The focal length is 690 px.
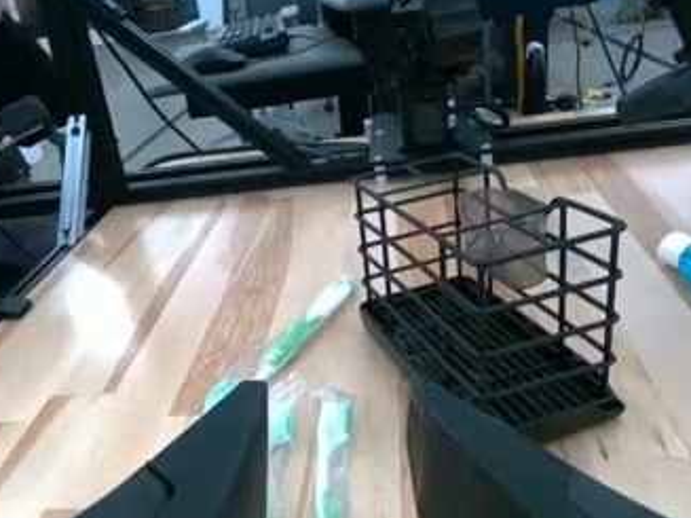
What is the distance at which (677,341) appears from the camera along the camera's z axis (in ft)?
1.337

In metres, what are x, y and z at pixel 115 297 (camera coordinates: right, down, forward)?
(-0.189, 0.031, 0.545)

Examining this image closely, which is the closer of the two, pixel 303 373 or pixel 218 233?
pixel 303 373

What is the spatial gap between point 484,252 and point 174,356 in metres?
0.211

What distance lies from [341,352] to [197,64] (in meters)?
0.834

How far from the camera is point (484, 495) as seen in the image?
0.075m

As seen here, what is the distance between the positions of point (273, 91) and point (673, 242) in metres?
0.791

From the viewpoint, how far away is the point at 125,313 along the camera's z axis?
20.40 inches

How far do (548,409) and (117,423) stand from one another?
9.38 inches

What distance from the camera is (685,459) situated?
1.053ft

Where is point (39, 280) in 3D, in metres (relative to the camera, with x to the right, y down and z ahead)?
(-0.277, 0.019, 0.594)

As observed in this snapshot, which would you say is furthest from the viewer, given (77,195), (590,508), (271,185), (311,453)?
(271,185)

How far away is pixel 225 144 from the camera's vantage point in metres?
0.940

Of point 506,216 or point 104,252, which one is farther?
point 104,252

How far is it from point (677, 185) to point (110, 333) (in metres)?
0.491

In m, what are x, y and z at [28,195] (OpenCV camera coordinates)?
(-0.384, -0.077, 0.798)

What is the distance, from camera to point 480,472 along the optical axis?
0.076m

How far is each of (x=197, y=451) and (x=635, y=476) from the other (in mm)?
288

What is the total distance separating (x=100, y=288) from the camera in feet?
1.856

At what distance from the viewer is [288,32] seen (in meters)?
1.328

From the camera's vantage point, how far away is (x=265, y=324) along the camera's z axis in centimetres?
47.7

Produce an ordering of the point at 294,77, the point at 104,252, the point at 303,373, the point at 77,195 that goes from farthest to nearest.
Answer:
the point at 294,77
the point at 77,195
the point at 104,252
the point at 303,373

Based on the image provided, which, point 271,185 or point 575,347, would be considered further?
point 271,185
